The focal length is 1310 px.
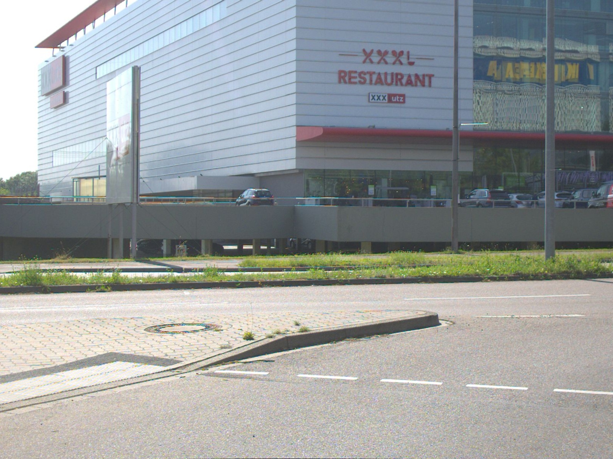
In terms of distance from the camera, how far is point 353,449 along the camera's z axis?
7.95 metres

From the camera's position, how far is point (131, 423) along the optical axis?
28.5 feet

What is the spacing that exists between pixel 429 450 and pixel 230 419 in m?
1.63

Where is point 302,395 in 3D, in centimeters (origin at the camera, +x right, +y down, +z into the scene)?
(-3, 126, 1002)

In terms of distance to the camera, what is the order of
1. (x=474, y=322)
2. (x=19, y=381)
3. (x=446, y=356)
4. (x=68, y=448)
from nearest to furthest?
(x=68, y=448) < (x=19, y=381) < (x=446, y=356) < (x=474, y=322)

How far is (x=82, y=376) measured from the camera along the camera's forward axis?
10.7 m

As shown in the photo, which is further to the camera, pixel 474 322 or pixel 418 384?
pixel 474 322

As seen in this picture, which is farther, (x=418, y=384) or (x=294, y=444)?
(x=418, y=384)

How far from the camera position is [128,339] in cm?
1256

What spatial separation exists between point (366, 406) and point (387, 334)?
13.6ft

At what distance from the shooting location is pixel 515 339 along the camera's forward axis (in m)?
13.4

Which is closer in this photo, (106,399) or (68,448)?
(68,448)

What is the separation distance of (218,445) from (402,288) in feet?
44.4

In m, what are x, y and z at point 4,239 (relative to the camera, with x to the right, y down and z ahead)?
(-13.59, 0.43, 58.77)

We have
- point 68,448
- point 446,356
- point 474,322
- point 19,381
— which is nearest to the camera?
point 68,448

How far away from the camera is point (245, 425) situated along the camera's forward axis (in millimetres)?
8720

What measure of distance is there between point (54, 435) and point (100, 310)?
28.0 ft

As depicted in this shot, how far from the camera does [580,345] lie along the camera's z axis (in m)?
13.1

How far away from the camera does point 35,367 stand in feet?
36.5

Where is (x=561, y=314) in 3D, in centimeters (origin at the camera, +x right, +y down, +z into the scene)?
(313, 104, 1615)

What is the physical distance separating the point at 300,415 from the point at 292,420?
0.53 feet

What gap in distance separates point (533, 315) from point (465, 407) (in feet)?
22.1

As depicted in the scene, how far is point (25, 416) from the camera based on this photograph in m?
8.94
